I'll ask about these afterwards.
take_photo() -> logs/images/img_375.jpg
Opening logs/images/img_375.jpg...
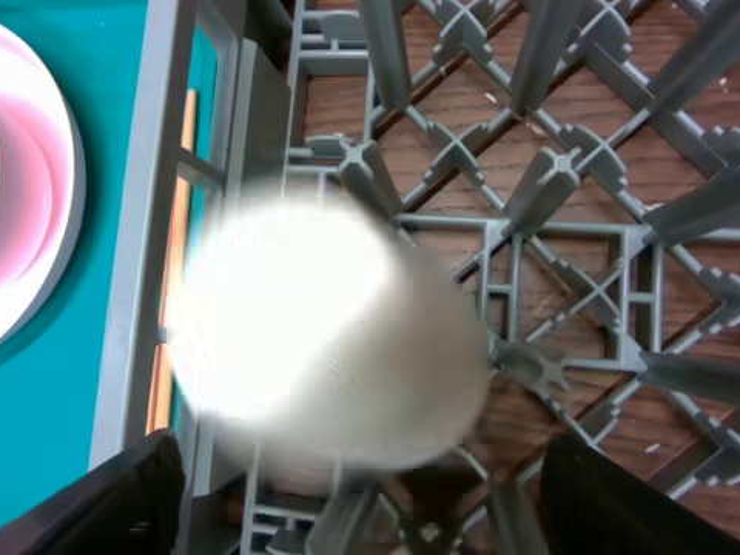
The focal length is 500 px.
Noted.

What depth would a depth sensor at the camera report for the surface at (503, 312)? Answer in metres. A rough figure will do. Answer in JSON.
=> {"value_m": 0.20}
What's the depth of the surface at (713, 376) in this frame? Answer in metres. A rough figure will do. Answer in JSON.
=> {"value_m": 0.14}
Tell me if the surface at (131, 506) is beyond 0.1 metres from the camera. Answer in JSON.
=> {"value": false}
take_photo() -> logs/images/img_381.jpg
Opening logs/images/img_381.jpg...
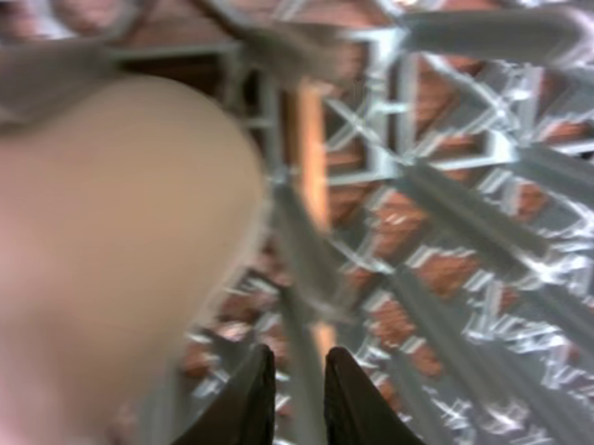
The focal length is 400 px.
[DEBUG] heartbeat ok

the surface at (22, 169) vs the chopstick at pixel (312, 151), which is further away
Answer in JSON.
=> {"value": "chopstick at pixel (312, 151)"}
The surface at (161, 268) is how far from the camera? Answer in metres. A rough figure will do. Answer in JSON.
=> {"value_m": 0.08}
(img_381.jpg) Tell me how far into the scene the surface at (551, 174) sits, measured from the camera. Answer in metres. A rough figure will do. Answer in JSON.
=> {"value_m": 0.15}
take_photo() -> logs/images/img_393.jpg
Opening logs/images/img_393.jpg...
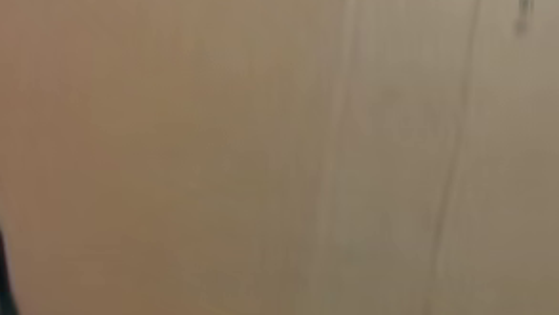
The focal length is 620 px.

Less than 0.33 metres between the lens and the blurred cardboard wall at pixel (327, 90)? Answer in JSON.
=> {"value": false}
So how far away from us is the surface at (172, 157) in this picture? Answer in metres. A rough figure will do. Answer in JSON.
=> {"value_m": 0.83}
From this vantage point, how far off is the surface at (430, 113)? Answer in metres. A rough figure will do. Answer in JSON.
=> {"value_m": 0.66}
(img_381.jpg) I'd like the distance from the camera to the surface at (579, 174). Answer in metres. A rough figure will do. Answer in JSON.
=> {"value_m": 0.14}
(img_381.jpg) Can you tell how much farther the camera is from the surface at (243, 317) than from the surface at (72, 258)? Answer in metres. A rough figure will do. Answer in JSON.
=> {"value_m": 0.13}
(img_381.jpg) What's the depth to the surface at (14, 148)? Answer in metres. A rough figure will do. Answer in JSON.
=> {"value_m": 0.07}
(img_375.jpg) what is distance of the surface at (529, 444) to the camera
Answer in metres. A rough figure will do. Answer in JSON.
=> {"value_m": 0.20}
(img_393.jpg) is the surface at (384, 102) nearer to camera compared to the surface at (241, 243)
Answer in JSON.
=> {"value": true}
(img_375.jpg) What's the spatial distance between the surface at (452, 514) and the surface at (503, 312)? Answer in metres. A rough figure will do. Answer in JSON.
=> {"value_m": 0.08}
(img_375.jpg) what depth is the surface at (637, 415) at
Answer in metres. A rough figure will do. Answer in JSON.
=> {"value_m": 0.20}
